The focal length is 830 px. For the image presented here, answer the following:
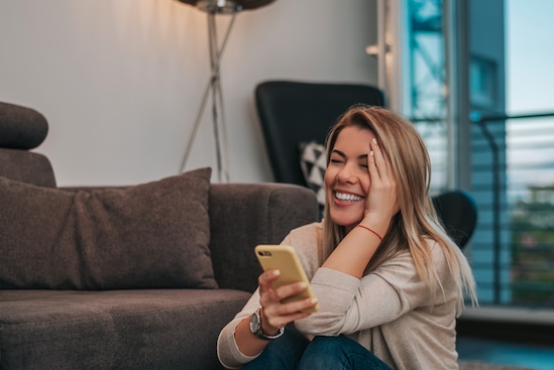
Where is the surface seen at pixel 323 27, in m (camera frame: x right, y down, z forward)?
(0.22, -0.75, 3.96)

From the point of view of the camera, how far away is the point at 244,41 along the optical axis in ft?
11.9

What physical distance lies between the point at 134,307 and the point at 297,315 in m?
0.46

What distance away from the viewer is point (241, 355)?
4.65 ft

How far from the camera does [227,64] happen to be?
11.7 feet

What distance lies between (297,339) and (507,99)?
4.21m

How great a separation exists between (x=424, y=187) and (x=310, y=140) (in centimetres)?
185

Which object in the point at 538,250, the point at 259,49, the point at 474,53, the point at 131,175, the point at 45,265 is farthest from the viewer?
the point at 474,53

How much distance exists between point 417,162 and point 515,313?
250 centimetres

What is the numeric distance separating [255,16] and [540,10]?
233 cm

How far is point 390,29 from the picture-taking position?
376 centimetres

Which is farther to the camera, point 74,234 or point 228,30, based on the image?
point 228,30

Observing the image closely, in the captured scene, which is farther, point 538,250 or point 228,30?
point 538,250

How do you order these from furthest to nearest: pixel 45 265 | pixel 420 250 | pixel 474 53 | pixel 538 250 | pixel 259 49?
pixel 474 53 → pixel 538 250 → pixel 259 49 → pixel 45 265 → pixel 420 250

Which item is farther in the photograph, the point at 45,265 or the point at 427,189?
the point at 45,265

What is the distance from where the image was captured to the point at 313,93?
344cm

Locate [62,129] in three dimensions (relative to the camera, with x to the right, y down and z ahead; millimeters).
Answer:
(-735, -190, 2842)

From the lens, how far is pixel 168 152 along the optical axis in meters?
3.27

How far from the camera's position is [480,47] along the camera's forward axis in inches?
219

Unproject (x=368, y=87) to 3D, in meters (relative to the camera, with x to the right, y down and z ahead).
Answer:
(0.40, -0.42, 3.59)

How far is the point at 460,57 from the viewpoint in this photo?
4118 millimetres

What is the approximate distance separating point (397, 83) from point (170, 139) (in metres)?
1.10

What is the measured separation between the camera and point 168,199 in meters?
2.05
